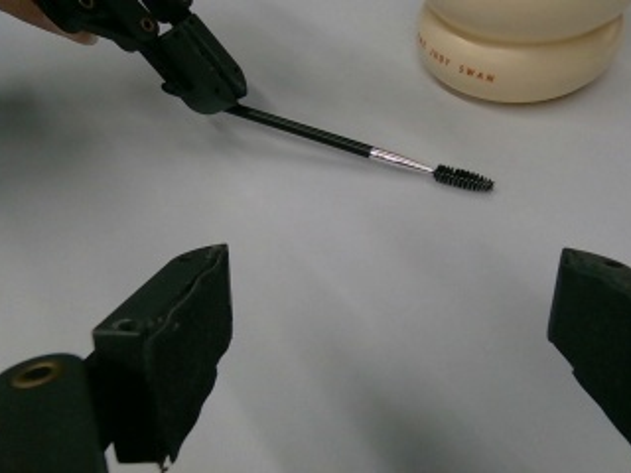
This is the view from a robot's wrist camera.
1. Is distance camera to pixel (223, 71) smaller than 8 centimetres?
No.
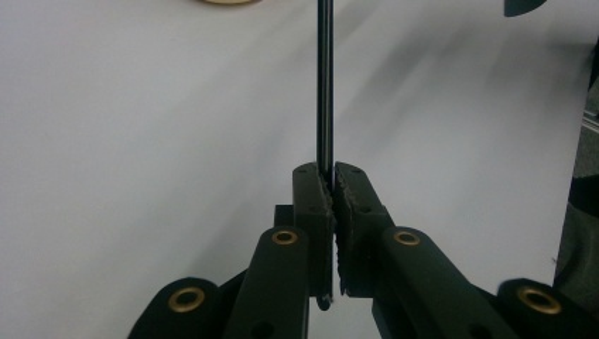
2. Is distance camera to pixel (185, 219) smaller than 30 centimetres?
Yes.
